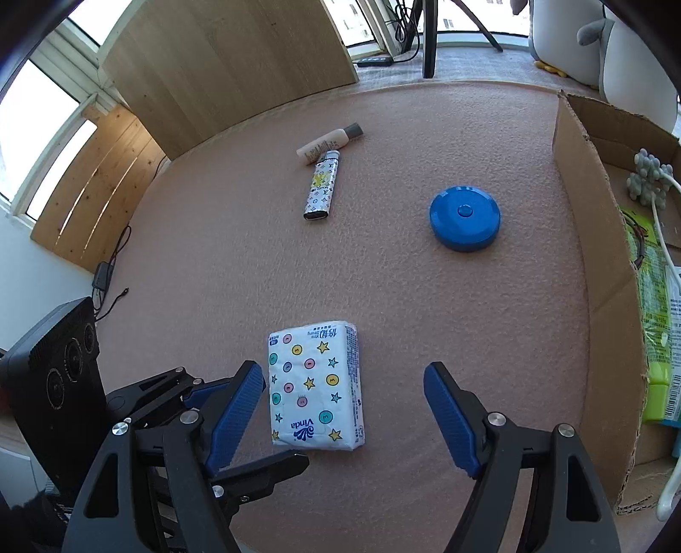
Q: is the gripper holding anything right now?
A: no, its jaws are open and it doesn't seem to be gripping anything.
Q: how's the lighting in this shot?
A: bright daylight from the windows, fairly clear
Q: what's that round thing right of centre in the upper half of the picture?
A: it's a round blue plastic object with a small button-like bump in the middle.
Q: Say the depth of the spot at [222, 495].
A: about 8.3 cm
